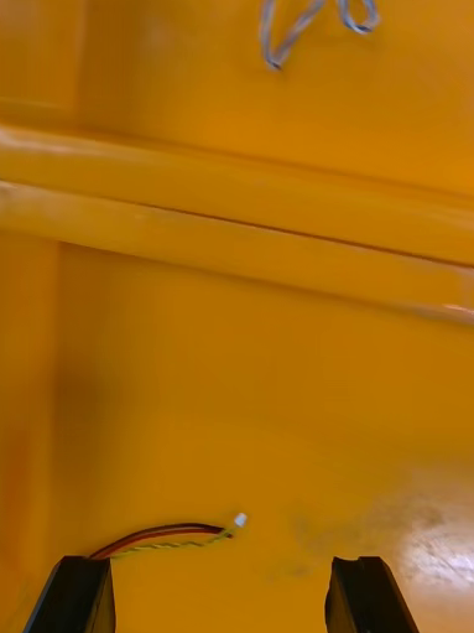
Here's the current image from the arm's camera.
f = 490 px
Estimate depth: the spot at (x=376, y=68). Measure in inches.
7.3
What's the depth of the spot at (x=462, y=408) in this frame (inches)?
8.7
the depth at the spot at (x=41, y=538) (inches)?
10.1
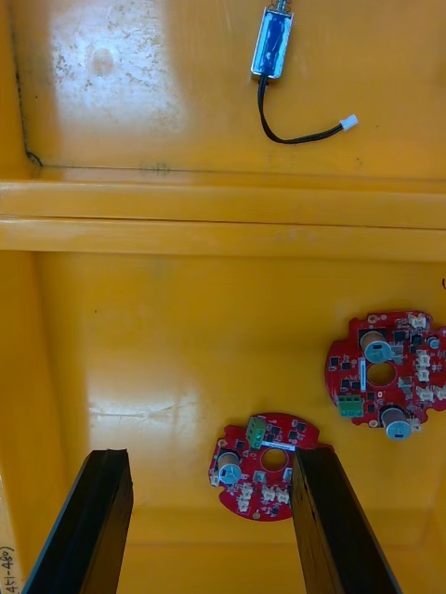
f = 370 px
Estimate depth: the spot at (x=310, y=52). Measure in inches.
7.7
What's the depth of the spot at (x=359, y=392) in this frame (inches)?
10.1
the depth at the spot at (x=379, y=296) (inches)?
9.5
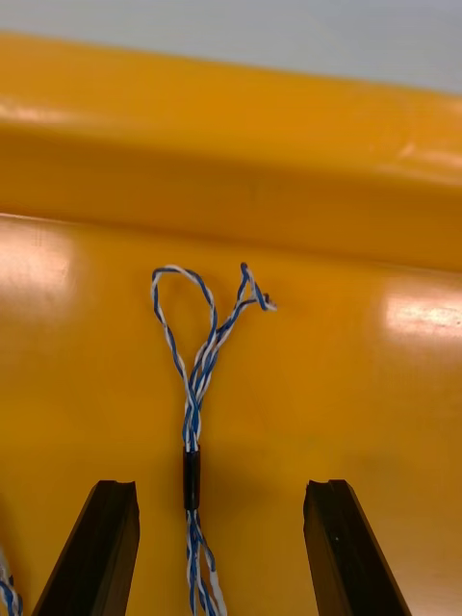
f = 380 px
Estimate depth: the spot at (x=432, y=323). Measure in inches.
5.0
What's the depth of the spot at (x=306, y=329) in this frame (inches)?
5.0
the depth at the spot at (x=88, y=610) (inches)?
2.7
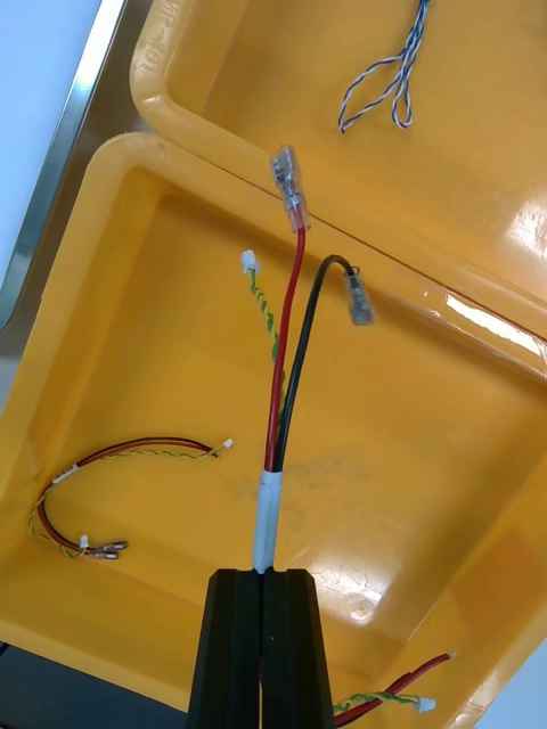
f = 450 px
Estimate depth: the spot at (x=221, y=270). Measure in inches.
10.9
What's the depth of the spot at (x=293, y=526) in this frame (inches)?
12.8
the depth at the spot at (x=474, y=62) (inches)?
9.5
